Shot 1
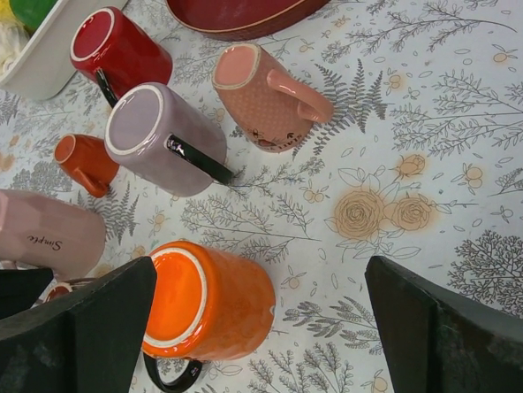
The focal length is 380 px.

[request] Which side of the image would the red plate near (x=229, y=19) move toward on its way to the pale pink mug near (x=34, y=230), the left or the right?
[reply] left
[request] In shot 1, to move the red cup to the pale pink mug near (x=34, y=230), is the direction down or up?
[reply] down
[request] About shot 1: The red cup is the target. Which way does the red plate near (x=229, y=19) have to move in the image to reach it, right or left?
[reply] left
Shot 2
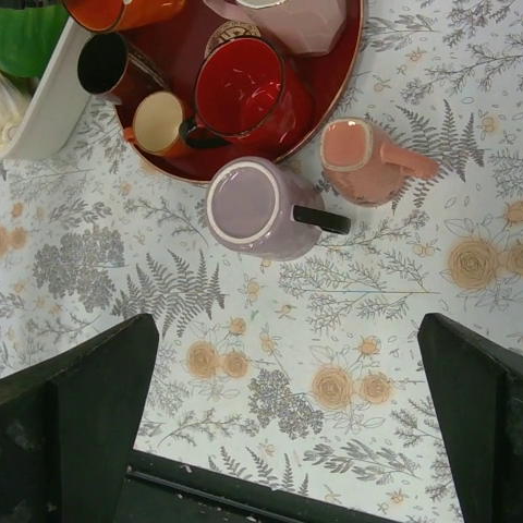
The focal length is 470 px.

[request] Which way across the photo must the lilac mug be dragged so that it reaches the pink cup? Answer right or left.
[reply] right
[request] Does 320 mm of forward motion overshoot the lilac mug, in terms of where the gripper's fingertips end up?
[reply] yes
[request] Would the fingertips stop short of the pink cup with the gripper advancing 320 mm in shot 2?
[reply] no
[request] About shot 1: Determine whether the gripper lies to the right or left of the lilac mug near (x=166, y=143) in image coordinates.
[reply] right
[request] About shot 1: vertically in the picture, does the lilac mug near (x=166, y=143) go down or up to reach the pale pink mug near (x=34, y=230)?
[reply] down
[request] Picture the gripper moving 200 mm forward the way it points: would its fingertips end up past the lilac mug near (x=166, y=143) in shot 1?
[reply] yes
